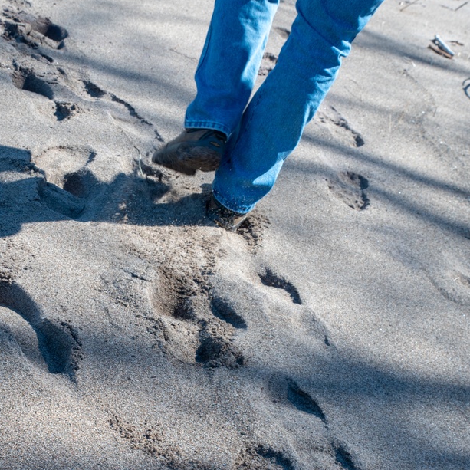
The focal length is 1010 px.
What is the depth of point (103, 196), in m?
2.56
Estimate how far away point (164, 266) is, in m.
2.41
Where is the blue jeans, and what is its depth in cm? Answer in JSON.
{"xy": [316, 22], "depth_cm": 227.2}
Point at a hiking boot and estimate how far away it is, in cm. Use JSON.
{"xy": [193, 152], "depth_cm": 244.4}
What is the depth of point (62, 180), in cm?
259.1
